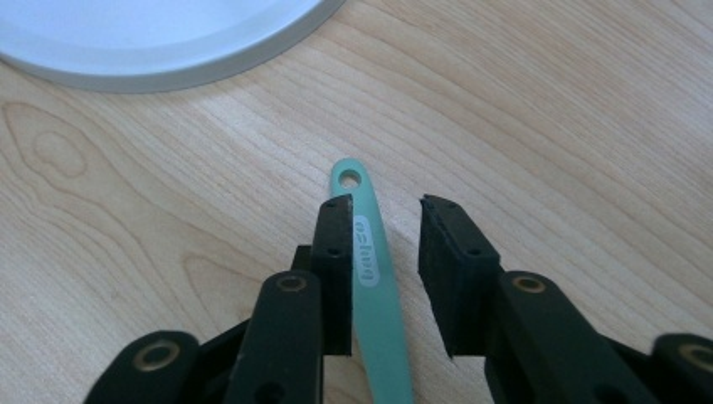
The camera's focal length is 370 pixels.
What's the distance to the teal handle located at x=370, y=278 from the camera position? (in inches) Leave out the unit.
4.9
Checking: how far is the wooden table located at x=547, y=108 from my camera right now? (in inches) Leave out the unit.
5.8
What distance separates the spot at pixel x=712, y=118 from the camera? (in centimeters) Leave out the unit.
14.8
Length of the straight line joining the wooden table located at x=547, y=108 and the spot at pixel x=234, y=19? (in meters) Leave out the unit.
0.130
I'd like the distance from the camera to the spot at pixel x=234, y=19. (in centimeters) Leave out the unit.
14.3
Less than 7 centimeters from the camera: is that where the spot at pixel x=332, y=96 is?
Nope
